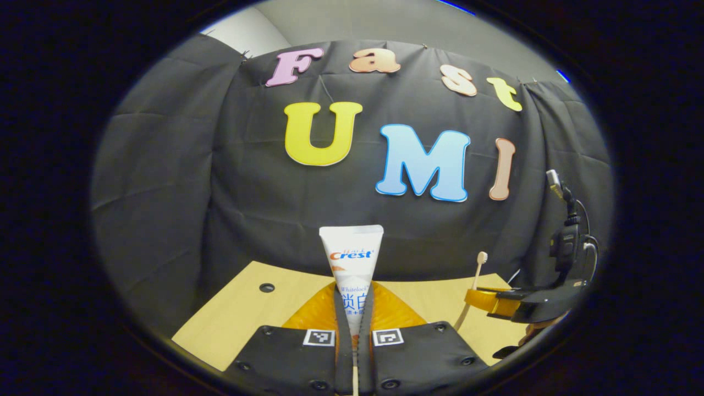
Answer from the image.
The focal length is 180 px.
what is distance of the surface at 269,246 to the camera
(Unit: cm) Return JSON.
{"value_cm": 79.5}
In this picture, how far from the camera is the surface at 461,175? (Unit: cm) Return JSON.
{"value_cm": 65.9}
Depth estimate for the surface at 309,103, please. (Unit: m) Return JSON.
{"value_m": 0.680}
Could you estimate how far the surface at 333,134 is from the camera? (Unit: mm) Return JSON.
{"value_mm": 697}
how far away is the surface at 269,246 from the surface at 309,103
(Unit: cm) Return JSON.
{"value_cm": 81.0}
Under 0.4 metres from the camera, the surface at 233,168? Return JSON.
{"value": false}
